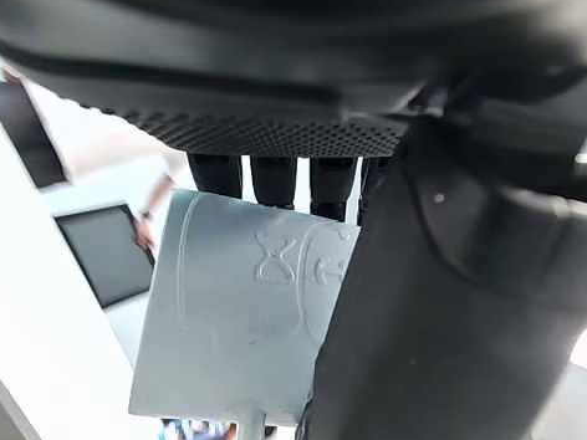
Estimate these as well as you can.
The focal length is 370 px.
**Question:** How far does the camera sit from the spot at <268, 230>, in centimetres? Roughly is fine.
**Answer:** 11 cm

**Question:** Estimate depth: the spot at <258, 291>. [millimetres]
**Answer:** 104 mm

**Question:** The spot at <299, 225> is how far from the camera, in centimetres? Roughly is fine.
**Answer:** 11 cm

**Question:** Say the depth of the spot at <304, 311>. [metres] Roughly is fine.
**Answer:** 0.10 m

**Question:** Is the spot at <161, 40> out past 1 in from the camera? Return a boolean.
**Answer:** true

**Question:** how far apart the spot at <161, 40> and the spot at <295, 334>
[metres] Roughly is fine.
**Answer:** 0.08 m

